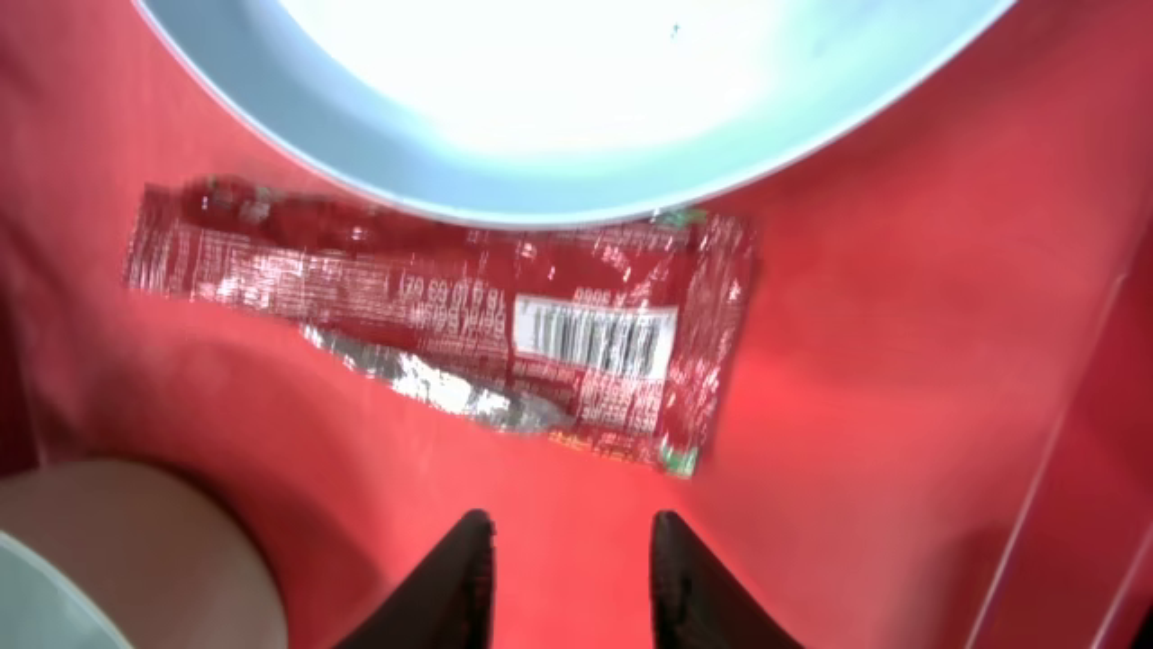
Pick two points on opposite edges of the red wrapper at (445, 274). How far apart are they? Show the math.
Actual span ≈ 13.5 cm
Opposite edges: (147, 193), (732, 353)
Apparent span = √((732 − 147)² + (353 − 193)²) = 606 px
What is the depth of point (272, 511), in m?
0.170
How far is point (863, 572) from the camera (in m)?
0.130
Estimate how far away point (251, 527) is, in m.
0.174
